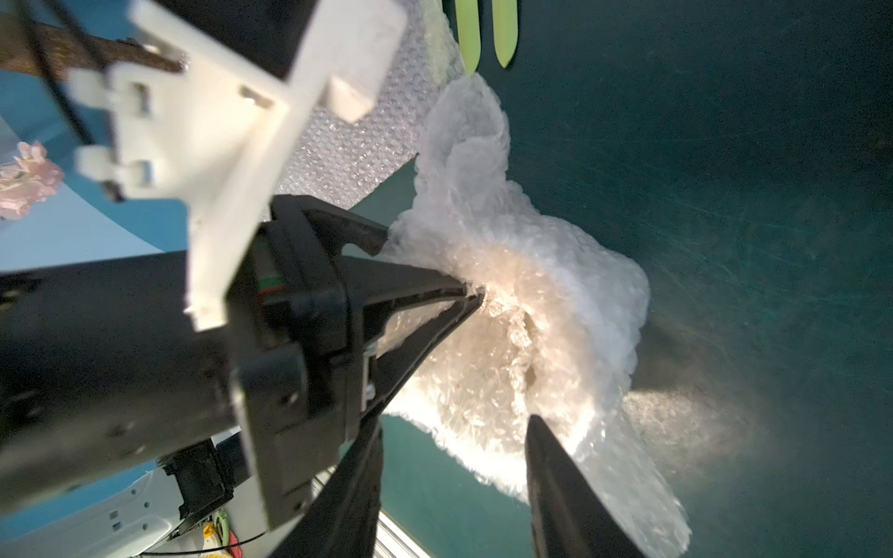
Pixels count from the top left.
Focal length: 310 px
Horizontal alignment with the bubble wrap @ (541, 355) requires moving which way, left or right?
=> Looks like right.
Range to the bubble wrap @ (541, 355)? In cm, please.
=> Roughly 11.8 centimetres.
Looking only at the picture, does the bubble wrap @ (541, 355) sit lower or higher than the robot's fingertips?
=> In the picture, the bubble wrap @ (541, 355) appears higher than the robot's fingertips.
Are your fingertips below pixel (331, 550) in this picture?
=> No.
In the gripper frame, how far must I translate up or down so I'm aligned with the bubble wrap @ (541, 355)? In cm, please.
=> That's 0.8 centimetres up, gripper frame.
